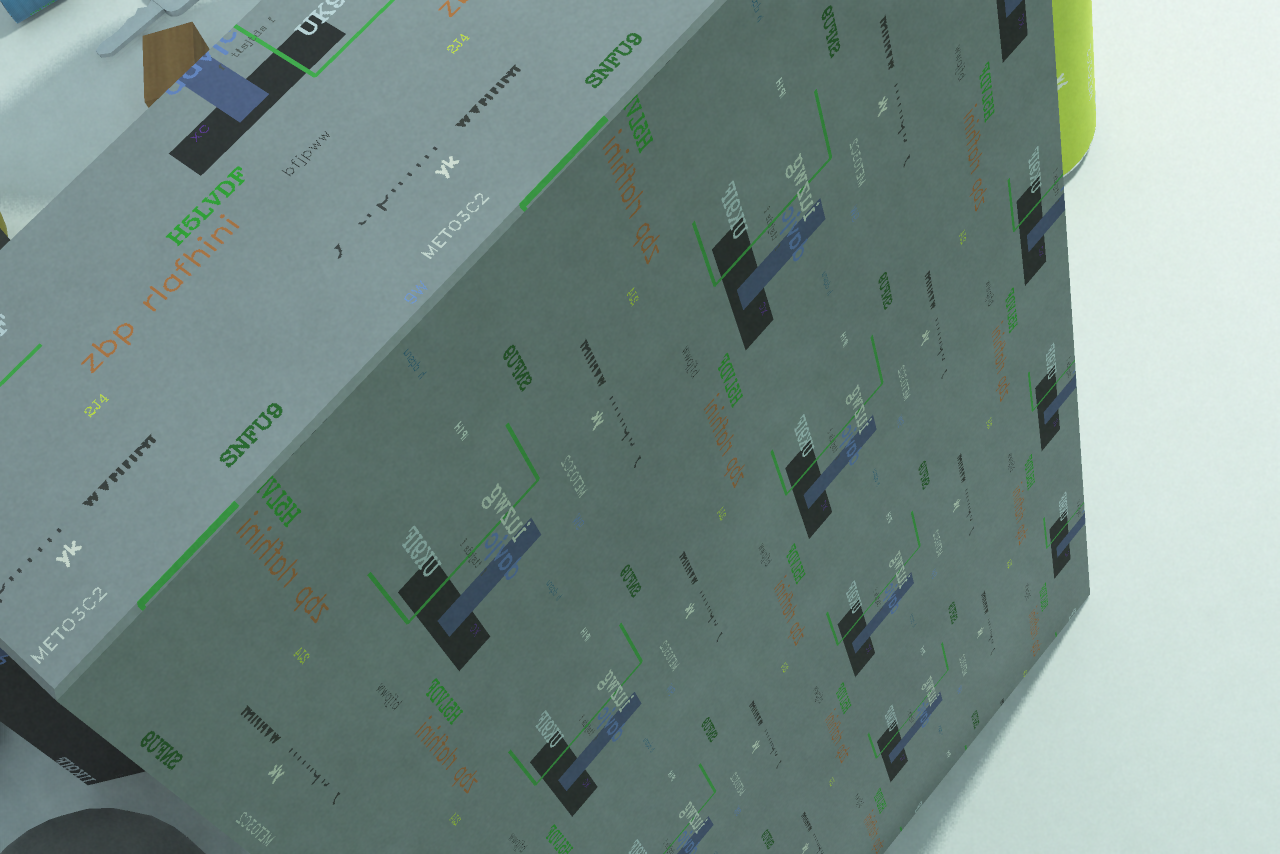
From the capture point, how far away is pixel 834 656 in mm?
396

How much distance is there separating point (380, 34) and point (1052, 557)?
266 mm

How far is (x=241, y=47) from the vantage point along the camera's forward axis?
26.3 cm

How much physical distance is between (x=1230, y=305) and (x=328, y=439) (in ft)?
1.234

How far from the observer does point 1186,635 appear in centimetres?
50.3

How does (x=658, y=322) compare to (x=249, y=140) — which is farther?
(x=658, y=322)

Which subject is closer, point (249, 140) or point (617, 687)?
point (249, 140)

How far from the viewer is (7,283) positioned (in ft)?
0.824

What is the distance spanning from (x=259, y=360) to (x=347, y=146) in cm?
3.2

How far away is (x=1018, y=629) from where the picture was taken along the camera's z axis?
481 millimetres

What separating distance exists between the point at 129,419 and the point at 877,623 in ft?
0.676

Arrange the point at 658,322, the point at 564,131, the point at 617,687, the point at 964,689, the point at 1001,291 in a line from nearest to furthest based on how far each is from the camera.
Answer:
the point at 564,131 < the point at 658,322 < the point at 617,687 < the point at 1001,291 < the point at 964,689

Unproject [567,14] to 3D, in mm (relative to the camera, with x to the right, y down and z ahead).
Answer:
(-9, -53, 252)

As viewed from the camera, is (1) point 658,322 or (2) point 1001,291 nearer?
(1) point 658,322

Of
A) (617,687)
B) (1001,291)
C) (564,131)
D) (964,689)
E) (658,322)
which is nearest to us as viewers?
(564,131)

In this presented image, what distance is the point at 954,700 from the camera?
47.1 centimetres

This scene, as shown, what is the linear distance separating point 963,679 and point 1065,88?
177 mm

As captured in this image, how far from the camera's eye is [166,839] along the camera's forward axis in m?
0.486

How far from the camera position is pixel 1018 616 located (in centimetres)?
47.6

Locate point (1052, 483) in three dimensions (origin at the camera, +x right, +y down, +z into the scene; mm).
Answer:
(94, 13, 444)

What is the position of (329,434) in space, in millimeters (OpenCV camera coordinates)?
(-37, 1, 232)

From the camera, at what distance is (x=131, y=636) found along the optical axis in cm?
22.3

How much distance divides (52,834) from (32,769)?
0.281 feet
